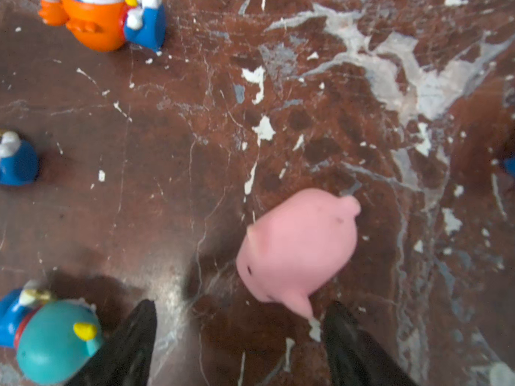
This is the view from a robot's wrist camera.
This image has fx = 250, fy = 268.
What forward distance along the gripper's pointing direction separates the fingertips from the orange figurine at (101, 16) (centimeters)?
About 6.2 centimeters
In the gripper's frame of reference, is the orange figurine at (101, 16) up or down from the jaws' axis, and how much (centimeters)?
Up by 9.3 centimeters
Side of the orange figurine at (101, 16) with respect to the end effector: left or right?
Left
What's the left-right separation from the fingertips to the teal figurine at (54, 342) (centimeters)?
Left by 7.0 centimeters
